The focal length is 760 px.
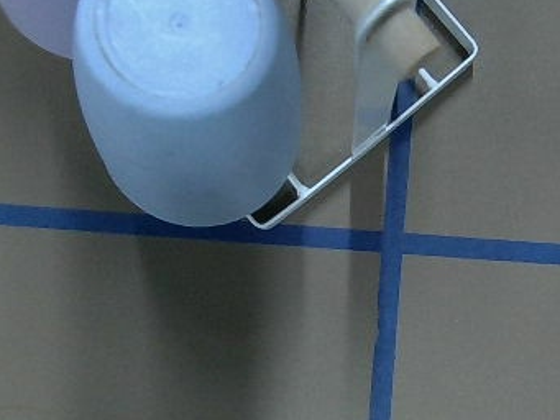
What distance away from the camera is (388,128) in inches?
13.90

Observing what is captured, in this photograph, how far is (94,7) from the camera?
0.684 feet

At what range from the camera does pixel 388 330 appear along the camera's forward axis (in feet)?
1.16

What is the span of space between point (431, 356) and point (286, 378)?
0.226 ft

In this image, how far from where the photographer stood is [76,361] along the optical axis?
364 millimetres

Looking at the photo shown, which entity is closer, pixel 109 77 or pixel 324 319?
pixel 109 77

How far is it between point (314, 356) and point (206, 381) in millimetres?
52

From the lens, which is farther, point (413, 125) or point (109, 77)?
point (413, 125)

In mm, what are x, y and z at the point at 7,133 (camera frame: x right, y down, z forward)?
(-128, -36, 375)

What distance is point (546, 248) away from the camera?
34.9cm

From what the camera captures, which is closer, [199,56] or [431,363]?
[199,56]

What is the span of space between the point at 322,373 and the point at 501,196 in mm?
119

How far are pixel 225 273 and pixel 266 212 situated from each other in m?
0.04

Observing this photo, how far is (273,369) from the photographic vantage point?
13.99 inches

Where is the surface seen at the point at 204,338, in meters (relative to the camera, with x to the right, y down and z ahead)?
(-0.035, 0.061, 0.359)

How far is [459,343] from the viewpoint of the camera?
13.73 inches

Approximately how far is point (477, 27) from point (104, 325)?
227 millimetres

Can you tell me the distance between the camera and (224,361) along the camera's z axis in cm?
35.8

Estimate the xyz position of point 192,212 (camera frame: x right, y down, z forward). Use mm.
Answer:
(-31, 1, 277)

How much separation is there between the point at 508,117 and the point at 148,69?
0.21 metres

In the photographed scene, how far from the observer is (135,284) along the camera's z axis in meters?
0.36
